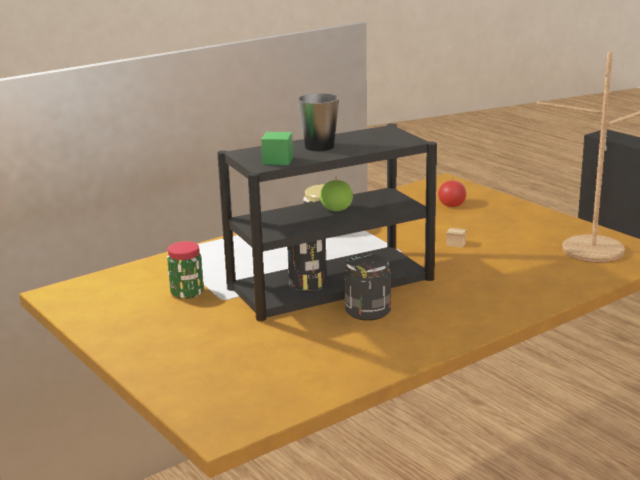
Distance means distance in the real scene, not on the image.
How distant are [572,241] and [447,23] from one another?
160.11 inches

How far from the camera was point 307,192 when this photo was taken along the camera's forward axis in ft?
7.060

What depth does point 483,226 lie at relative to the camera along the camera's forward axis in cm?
220.2

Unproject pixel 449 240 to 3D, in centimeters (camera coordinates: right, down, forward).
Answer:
(27.7, 0.1, 209.8)

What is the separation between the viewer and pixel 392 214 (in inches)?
73.38

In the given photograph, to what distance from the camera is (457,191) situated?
228.6 cm

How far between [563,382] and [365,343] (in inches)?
62.16

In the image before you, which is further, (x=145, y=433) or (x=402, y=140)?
(x=145, y=433)

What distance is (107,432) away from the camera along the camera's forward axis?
2.568 meters

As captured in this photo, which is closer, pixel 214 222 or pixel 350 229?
pixel 350 229

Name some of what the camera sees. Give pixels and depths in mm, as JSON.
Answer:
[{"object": "jar", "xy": [185, 270], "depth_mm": 1863}, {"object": "block", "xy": [456, 237], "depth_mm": 2089}]

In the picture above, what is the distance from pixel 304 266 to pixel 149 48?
369.3 centimetres

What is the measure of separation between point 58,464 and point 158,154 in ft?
2.739

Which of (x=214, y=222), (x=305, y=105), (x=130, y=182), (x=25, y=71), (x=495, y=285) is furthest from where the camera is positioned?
(x=25, y=71)

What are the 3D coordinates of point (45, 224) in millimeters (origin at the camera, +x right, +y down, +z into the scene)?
(-642, -36, 2292)

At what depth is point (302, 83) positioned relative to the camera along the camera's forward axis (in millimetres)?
2620

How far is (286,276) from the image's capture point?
1931 mm

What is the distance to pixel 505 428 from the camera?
9.403ft
